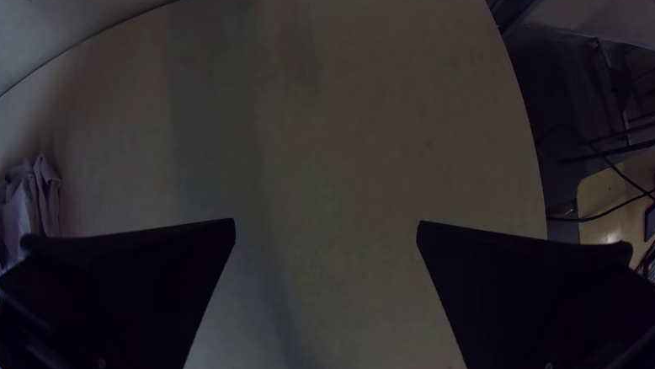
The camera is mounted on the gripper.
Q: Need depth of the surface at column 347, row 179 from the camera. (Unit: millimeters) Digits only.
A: 278
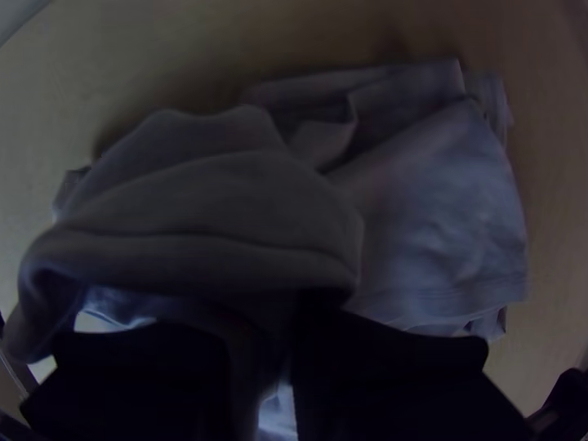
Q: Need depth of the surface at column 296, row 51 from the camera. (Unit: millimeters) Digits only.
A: 163
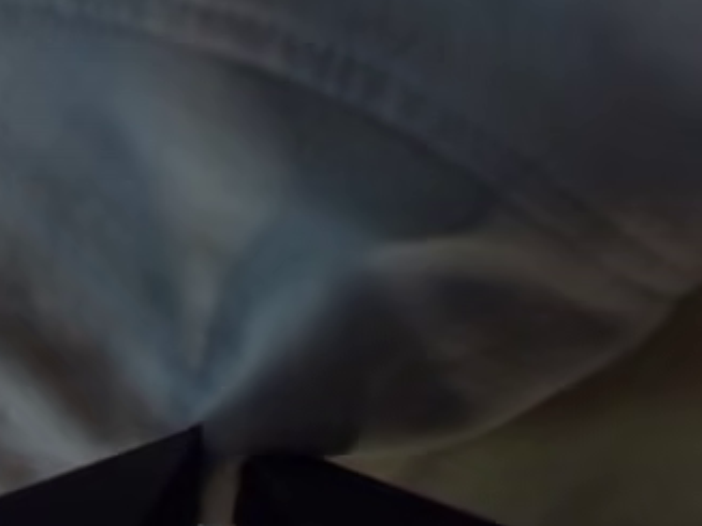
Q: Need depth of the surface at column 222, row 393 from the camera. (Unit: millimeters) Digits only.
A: 90
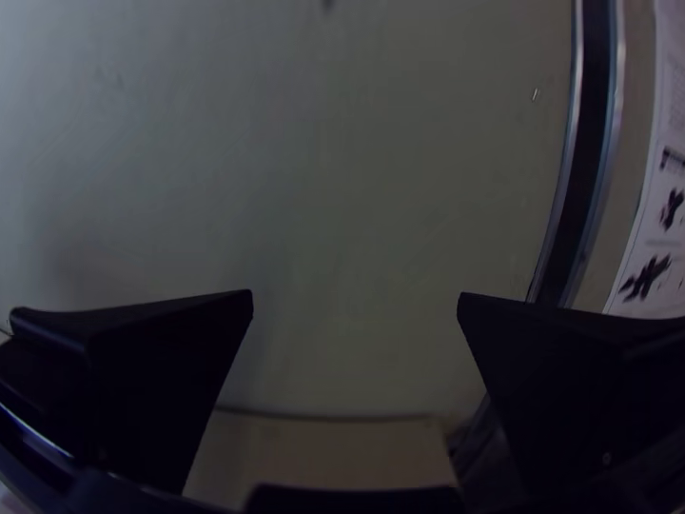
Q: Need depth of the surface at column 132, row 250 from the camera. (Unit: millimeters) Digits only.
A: 432
